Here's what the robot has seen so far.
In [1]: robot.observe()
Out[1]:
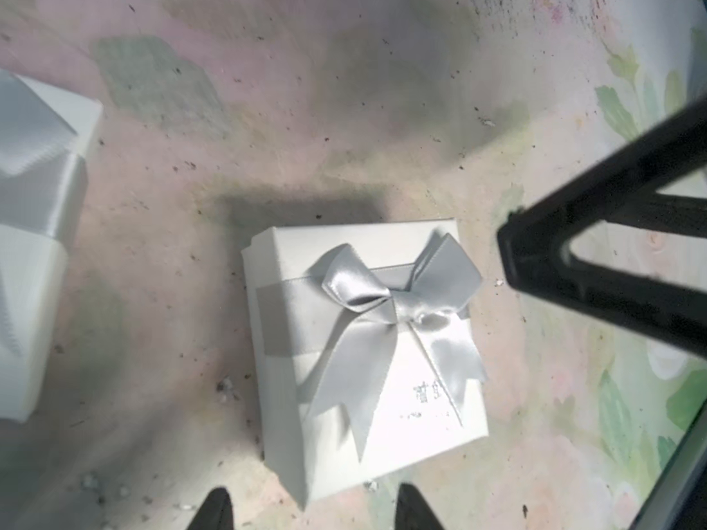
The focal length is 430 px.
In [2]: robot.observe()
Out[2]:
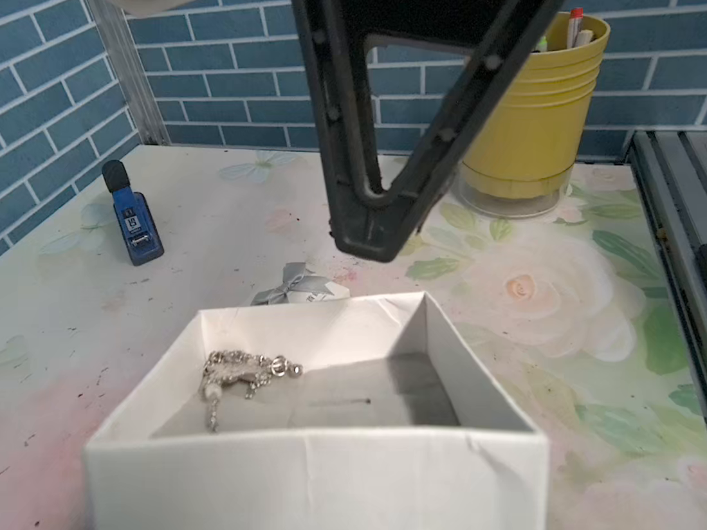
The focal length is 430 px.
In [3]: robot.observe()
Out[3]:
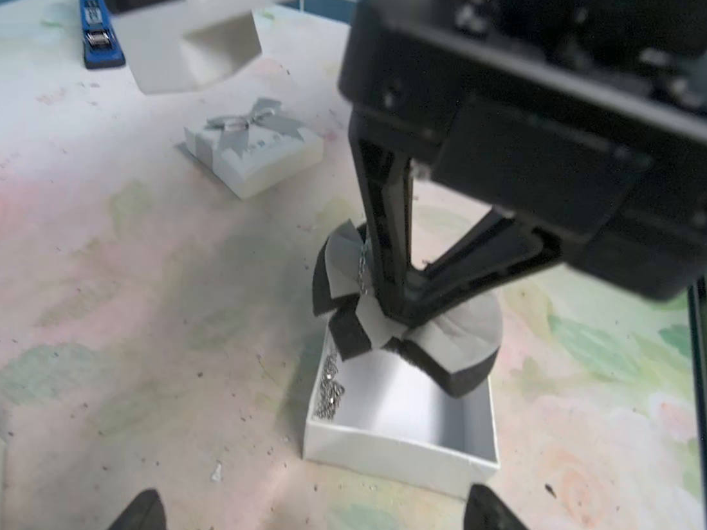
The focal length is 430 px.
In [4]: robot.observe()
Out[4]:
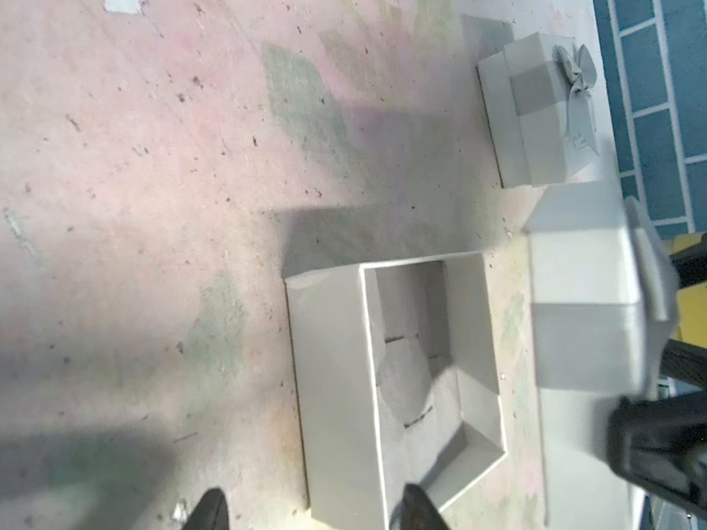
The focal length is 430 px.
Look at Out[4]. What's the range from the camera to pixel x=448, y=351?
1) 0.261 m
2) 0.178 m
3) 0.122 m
2

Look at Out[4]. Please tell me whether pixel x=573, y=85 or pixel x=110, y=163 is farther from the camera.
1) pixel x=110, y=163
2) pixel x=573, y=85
2

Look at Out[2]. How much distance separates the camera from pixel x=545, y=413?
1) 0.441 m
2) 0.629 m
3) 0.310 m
3

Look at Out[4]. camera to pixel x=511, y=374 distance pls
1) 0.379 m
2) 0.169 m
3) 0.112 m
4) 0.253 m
4

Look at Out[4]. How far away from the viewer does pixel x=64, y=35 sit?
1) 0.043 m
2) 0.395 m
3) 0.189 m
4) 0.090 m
4

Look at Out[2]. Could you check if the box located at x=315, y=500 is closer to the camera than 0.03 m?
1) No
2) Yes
1

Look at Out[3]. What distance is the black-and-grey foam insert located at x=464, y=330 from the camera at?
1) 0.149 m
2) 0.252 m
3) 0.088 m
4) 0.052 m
1

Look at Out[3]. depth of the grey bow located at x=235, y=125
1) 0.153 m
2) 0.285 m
2

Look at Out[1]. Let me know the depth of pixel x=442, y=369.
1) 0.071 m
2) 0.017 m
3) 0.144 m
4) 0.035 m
3

